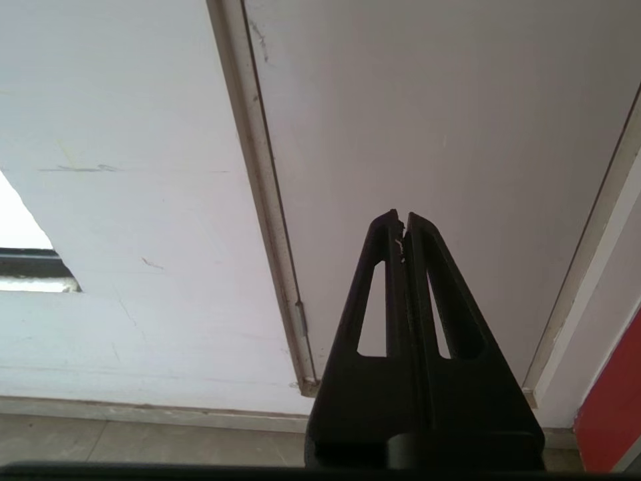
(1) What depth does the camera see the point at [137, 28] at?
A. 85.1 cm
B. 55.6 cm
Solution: B. 55.6 cm
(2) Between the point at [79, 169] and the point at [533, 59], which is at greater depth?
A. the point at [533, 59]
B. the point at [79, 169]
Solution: B. the point at [79, 169]
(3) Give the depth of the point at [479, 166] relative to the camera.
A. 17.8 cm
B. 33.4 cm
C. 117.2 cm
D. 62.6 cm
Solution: D. 62.6 cm
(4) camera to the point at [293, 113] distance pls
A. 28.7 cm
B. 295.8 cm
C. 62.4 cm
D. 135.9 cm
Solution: C. 62.4 cm
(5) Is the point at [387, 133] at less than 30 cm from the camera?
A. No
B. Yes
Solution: A. No
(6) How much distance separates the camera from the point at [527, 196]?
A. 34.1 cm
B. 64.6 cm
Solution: B. 64.6 cm
